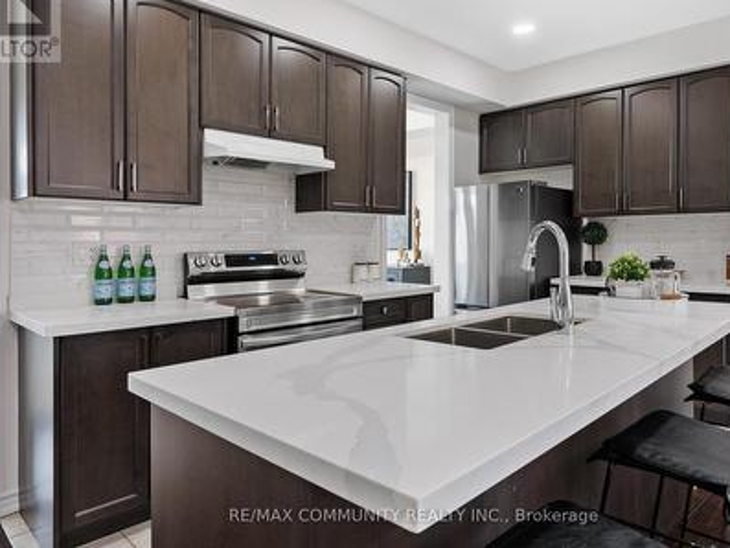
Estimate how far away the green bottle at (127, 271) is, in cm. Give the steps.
Endpoints: (126, 245), (125, 303)
Real size ≈ 28.9 cm
Apparent size = sqrt((126 - 125)^2 + (303 - 245)^2) = 58 px
Focal length ≈ 540 px
Distance from the camera = focal length * real size / apparent size = 540 * 28.9 / 58 = 269.1 cm
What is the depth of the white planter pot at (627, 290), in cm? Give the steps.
Endpoints: (612, 287), (645, 288)
Real size ≈ 15.6 cm
Apparent size = sqrt((645 - 612)^2 + (288 - 287)^2) = 33 px
Distance from the camera = focal length * real size / apparent size = 540 * 15.6 / 33 = 255.3 cm
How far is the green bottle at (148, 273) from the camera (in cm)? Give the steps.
Endpoints: (146, 245), (146, 301)
Real size ≈ 28.9 cm
Apparent size = 301 - 245 = 56 px
Distance from the camera = focal length * real size / apparent size = 540 * 28.9 / 56 = 278.7 cm
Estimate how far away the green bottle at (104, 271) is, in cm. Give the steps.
Endpoints: (103, 245), (102, 305)
Real size ≈ 29.3 cm
Apparent size = sqrt((103 - 102)^2 + (305 - 245)^2) = 60 px
Distance from the camera = focal length * real size / apparent size = 540 * 29.3 / 60 = 263.7 cm
